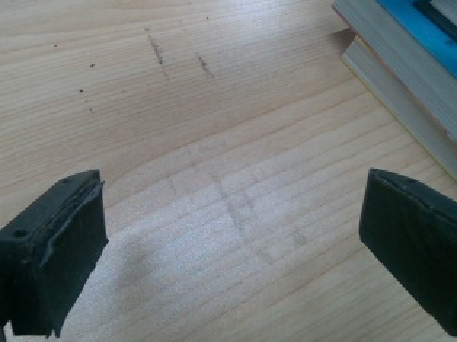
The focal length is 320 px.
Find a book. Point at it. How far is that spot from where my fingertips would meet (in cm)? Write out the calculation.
Where the fingertips would meet: pixel (227, 185), depth ~ 11.2 cm
Book: pixel (360, 58), depth ~ 16.2 cm
Forward = object depth - fingertip depth = 16.2 - 11.2 = 5.0 cm
Right of the fingertips ~ 7.4 cm
Down from the fingertips ~ -6.3 cm
Straight-line distance = sqrt(forward**2 + right**2 + down**2) = sqrt(5.0**2 + 7.4**2 + (-6.3)**2) = 10.9 cm
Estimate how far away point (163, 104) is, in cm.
15.8
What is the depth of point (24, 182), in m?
0.138
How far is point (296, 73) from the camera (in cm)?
16.8
